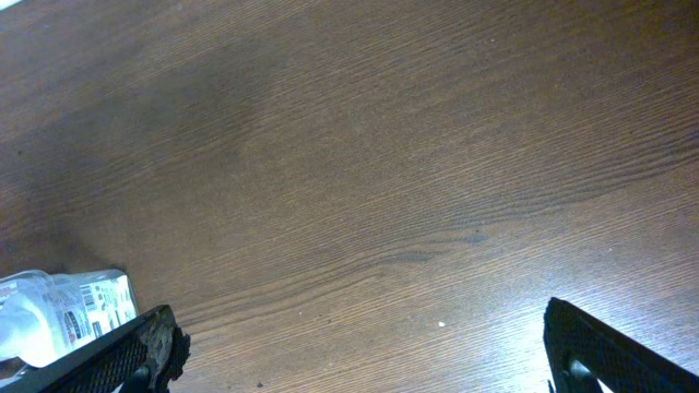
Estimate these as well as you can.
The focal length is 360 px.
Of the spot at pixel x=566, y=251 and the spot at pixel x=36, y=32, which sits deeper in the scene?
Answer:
the spot at pixel x=36, y=32
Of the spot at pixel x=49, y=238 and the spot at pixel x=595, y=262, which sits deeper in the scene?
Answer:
the spot at pixel x=49, y=238
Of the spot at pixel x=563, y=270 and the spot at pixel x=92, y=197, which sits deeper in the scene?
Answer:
the spot at pixel x=92, y=197
